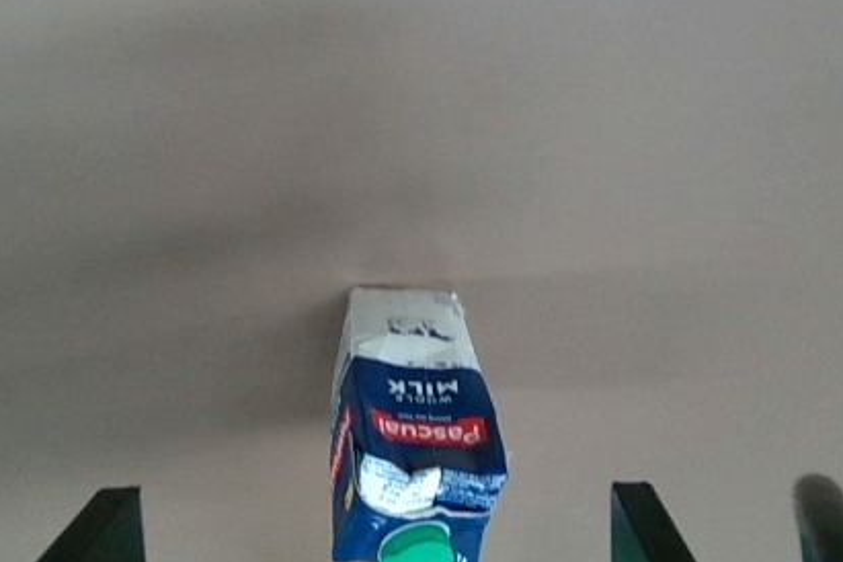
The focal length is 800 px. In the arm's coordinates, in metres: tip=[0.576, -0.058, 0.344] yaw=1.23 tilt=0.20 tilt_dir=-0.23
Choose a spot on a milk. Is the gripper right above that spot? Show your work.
Milk: pixel (415, 462)
Where the gripper would land: (392, 132)
Gap right in the image ≈ 0.009 m
Gap up in the image ≈ -0.106 m
Image right, in the arm's axes = (cos(yaw), sin(yaw)) = (cos(1.23), sin(1.23)) = (0.334, 0.942)
Image up, in the arm's axes = (-sin(yaw), cos(yaw)) = (-0.942, 0.334)
Move = gap right × image right + gap up × image up = 0.009 × (0.334, 0.942) + (-0.106) × (-0.942, 0.334) = (0.103, -0.027) m
Target = tip + move = (0.576, -0.058) + (0.103, -0.027) = (0.679, -0.085) m
Distance to move = √(0.103² + (-0.027)²) = 0.106 m
Lined up (within 0.02 m)? 0.106 ≥ 0.02, so no
